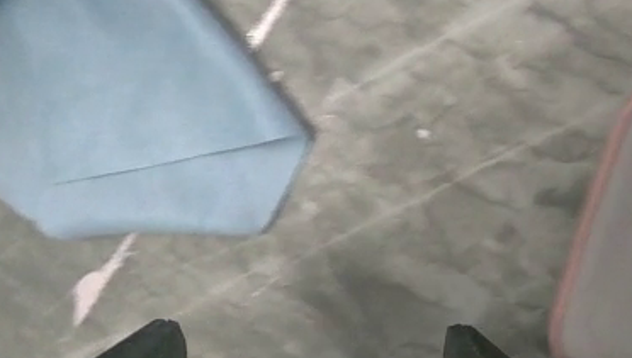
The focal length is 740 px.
**What's the range from the camera to the point at (284, 145)? Give it in inches.**
I'd say 6.9 inches.

**The point at (546, 109) — depth? Give it in inches.**
6.2 inches.

**distance camera the point at (267, 274)
Give it in inches.**
The camera is 7.2 inches from the point at (267, 274).

**How far does the point at (483, 190) lie from the point of view of this shot? Give it in inches.**
The camera is 6.4 inches from the point at (483, 190).

**What distance is the point at (304, 253) from the camera at? Give it in inches.**
Maybe 7.1 inches.

**Work out how far the point at (316, 11) is from the camera's viewpoint. Give it in inches.**
I'd estimate 6.6 inches.

